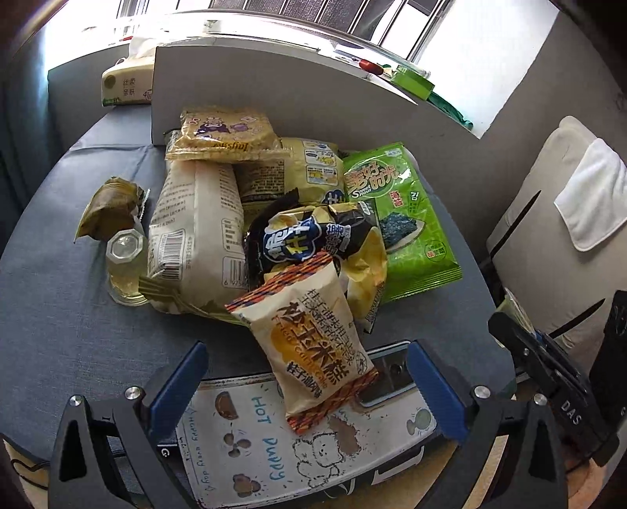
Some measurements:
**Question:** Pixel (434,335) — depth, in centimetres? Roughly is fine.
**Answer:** 18 cm.

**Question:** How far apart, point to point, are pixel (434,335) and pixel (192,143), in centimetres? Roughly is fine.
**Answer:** Approximately 24 cm.

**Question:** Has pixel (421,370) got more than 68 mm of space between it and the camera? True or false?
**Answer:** True

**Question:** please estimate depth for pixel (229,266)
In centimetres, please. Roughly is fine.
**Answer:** Looks like 12 cm.

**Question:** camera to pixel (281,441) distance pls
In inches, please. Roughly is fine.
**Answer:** Its depth is about 4 in.

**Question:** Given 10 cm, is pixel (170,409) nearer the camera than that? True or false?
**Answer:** True

